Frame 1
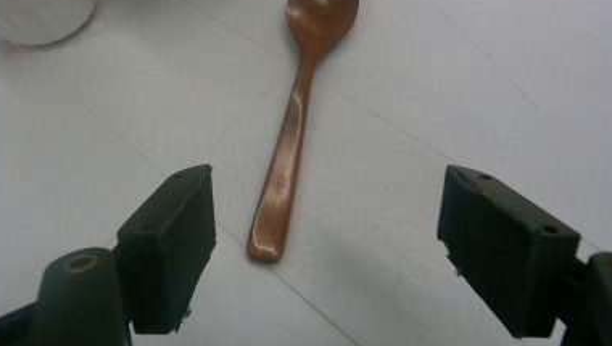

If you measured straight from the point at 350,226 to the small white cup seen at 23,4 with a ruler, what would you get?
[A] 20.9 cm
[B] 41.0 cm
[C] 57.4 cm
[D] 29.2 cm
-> [A] 20.9 cm
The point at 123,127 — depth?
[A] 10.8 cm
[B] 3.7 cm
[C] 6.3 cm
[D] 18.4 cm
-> [D] 18.4 cm
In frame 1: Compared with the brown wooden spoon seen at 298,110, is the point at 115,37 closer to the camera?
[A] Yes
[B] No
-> [B] No
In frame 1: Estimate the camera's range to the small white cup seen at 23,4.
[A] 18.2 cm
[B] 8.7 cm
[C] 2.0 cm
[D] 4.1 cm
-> [A] 18.2 cm
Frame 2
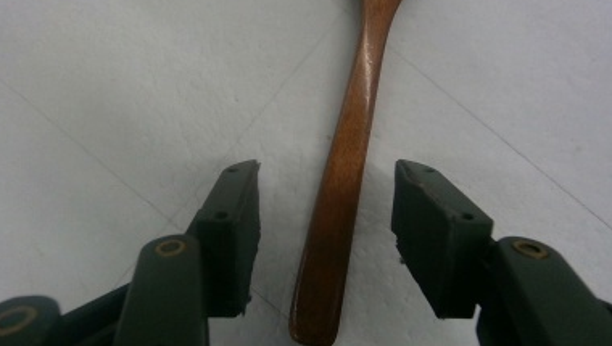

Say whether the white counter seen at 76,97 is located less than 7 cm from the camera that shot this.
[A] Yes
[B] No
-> [B] No
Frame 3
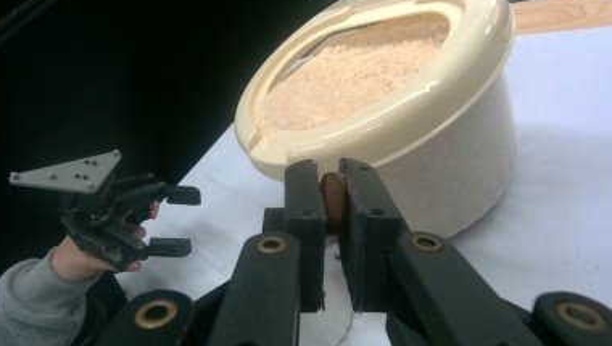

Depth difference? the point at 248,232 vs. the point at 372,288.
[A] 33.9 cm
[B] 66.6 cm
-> [A] 33.9 cm
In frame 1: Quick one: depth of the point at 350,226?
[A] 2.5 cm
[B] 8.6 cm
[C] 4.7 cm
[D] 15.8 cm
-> [D] 15.8 cm
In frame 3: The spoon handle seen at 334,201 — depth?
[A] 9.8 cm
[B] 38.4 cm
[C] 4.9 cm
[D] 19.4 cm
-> [A] 9.8 cm
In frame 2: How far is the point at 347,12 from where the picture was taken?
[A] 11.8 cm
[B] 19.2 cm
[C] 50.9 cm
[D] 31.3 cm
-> [A] 11.8 cm
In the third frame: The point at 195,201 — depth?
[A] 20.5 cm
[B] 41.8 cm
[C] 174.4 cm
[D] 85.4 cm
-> [B] 41.8 cm
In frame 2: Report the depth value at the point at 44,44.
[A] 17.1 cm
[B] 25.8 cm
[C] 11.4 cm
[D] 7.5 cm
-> [C] 11.4 cm
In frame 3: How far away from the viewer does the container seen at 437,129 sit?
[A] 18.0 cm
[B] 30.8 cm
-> [A] 18.0 cm
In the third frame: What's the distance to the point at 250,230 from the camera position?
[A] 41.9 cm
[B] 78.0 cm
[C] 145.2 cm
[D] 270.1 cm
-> [A] 41.9 cm
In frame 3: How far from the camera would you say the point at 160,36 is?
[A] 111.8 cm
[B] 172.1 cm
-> [A] 111.8 cm
